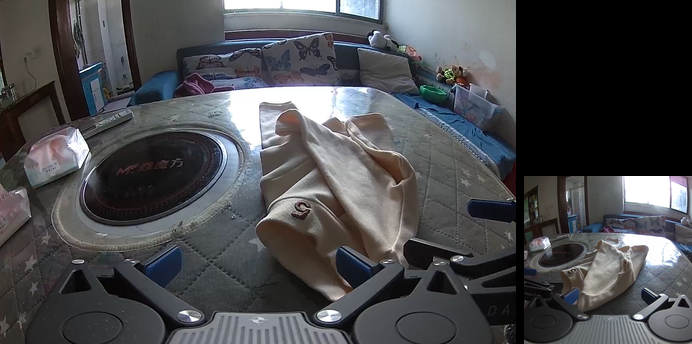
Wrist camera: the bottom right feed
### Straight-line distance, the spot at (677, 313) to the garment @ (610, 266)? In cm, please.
23.5 cm

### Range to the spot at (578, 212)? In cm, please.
373.7 cm

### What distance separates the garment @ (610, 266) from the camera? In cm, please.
27.7 cm

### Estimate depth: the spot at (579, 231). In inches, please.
142.7 in

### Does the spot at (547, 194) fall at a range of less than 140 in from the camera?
Yes

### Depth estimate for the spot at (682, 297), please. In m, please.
0.062 m

